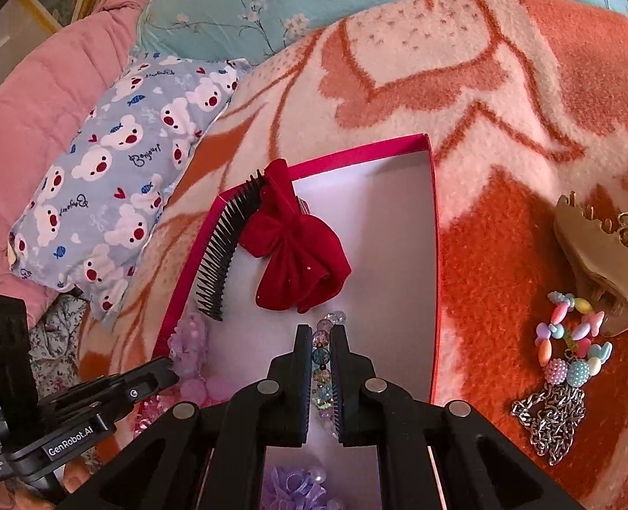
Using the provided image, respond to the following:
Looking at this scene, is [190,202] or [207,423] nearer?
[207,423]

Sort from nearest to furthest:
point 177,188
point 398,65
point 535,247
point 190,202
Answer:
point 535,247 → point 398,65 → point 190,202 → point 177,188

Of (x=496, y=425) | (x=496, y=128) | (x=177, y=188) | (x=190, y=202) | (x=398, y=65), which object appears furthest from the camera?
(x=177, y=188)

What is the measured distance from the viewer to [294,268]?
0.182 meters

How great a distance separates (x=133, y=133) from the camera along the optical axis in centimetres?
35.0

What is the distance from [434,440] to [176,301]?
22.6cm

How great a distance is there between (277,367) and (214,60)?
24.27 inches

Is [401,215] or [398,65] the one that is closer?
[401,215]

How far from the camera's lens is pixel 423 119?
211 mm

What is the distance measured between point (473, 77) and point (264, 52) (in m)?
0.388

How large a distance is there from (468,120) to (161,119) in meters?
0.449

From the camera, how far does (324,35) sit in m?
0.318

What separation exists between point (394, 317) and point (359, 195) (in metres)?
0.097

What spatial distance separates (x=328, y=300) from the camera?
170 millimetres

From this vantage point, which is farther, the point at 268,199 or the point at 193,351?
the point at 268,199

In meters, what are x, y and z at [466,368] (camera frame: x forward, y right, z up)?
(0.116, 0.077, -0.057)

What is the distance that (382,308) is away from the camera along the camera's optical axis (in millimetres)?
147

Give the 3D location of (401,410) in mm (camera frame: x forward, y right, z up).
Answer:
(65, 24, -43)

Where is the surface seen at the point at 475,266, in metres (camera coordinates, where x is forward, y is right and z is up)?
(0.138, 0.092, -0.006)

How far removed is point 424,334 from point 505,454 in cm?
8.3

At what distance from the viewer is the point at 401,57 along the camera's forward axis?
0.256 metres

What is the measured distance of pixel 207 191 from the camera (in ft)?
1.178

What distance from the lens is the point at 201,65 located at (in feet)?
1.386
